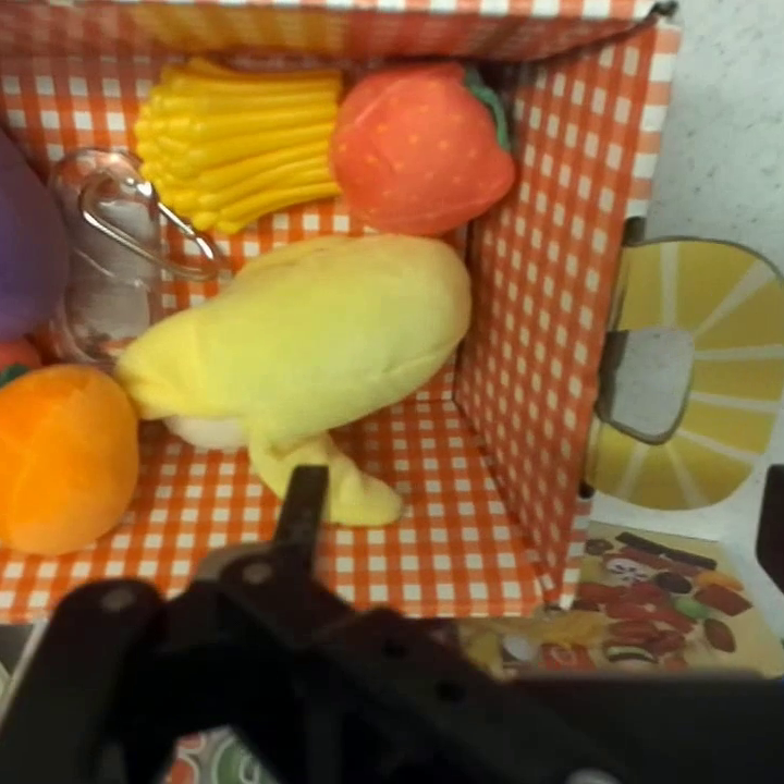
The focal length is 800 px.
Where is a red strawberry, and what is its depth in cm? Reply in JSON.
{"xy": [418, 149], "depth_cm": 22.1}
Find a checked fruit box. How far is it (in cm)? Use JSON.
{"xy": [555, 273], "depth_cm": 22.7}
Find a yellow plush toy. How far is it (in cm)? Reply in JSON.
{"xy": [311, 331], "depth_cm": 24.2}
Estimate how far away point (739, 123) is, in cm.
27.8
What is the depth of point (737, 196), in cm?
29.2
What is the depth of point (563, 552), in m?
0.25
